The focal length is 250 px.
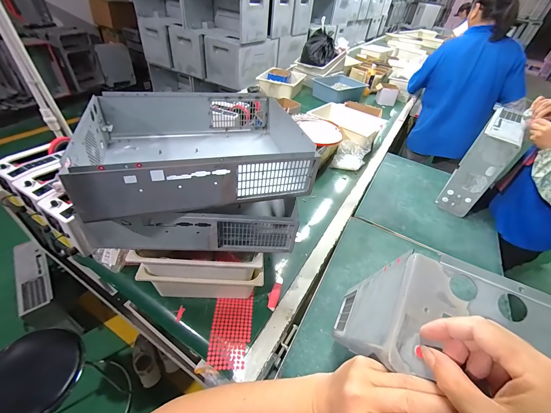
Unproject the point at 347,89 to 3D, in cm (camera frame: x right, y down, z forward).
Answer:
(46.3, -75.0, 162.1)

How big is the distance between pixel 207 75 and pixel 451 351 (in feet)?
6.619

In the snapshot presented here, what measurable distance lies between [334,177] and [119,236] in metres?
0.863

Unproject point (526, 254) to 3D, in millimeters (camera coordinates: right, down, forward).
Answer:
(960, 182, 965)

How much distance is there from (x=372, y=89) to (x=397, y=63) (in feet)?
1.888

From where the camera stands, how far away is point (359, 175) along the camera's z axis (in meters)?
1.140

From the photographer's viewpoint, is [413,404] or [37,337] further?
[37,337]

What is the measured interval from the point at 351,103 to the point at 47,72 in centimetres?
228.2

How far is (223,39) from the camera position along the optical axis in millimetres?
1610

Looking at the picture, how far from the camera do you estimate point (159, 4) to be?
1764 mm

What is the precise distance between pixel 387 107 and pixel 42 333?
6.847ft

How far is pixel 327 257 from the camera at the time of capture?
784mm

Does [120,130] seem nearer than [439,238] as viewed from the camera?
Yes

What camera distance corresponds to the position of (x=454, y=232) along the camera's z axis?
0.927 meters

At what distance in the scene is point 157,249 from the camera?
533 millimetres

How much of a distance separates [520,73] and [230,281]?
1610 millimetres

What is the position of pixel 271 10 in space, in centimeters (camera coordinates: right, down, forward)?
(-2.5, -125.1, 160.8)

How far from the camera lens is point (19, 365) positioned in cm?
75.2

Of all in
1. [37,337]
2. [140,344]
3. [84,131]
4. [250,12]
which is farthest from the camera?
[250,12]

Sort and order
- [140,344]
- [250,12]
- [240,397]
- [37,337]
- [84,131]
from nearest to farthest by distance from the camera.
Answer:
[240,397], [84,131], [37,337], [140,344], [250,12]

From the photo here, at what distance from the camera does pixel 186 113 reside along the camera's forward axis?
2.133ft

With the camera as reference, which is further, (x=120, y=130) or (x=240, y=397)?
(x=120, y=130)

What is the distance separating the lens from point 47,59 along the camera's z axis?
184.6cm
